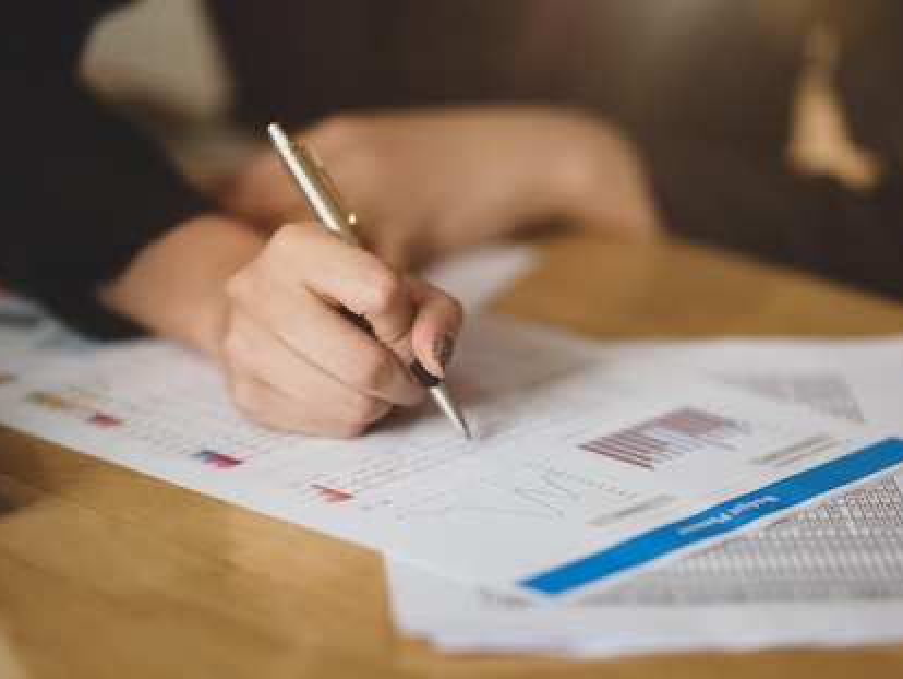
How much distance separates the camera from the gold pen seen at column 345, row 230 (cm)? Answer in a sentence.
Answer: I'd say 78.6 cm.
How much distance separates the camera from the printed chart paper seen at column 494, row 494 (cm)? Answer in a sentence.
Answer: I'd say 73.4 cm.
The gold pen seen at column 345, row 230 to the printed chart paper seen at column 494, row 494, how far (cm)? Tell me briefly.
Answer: approx 11.7 cm
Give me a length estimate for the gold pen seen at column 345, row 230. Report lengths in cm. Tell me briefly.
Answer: around 13.1 cm
